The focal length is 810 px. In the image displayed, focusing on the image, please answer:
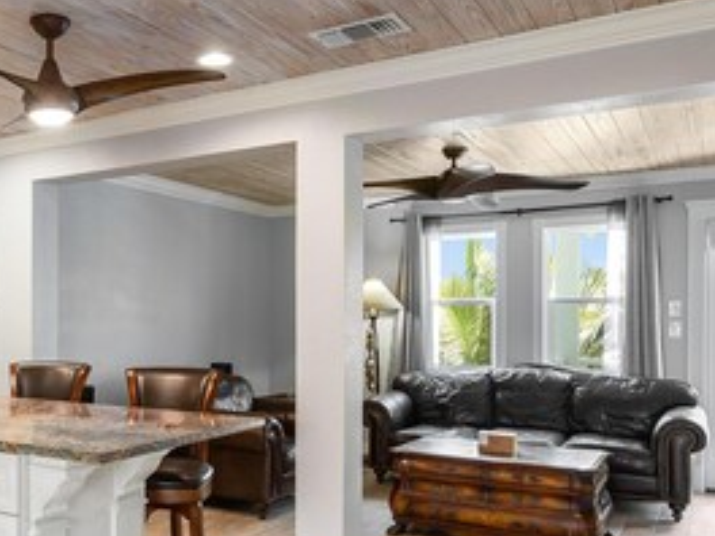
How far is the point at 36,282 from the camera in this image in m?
4.72

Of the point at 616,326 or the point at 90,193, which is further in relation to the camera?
the point at 616,326

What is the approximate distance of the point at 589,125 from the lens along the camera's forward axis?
5395 mm

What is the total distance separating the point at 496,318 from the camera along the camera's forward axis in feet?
25.2

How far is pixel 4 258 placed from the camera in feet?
15.8

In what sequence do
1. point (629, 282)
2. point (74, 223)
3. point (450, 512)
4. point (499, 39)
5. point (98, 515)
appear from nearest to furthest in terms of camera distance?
point (98, 515) < point (499, 39) < point (450, 512) < point (74, 223) < point (629, 282)

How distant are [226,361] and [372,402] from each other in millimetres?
2100

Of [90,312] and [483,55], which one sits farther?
[90,312]

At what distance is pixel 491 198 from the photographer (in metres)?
7.46

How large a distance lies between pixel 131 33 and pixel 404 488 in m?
3.08

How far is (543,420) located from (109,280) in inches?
138

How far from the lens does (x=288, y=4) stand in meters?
3.13

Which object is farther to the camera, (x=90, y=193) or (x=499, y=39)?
(x=90, y=193)

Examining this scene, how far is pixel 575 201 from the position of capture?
7437 millimetres

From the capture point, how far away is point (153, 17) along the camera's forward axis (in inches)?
124

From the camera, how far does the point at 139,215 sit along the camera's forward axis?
6.62 meters

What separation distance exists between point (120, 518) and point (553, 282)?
18.1ft

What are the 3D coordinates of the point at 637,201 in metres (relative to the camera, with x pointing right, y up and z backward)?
(2.09, 0.49, -7.15)

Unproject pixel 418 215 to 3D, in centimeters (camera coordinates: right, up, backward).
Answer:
(48, 47, -779)

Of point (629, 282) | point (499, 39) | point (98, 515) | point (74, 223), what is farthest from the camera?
point (629, 282)

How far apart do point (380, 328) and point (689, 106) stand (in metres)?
3.50

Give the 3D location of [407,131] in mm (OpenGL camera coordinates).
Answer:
(195, 629, -3995)

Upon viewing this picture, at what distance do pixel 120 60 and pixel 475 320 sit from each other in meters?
4.88
